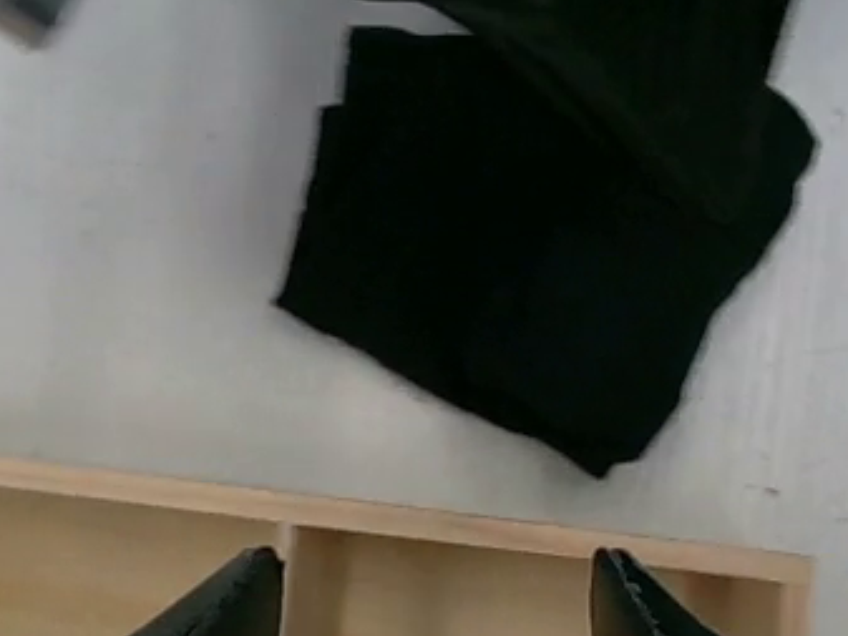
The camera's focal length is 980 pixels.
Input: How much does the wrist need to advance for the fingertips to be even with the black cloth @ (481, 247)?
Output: around 0.123 metres
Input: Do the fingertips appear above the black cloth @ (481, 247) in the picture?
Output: no
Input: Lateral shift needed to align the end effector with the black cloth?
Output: right by 0.006 metres
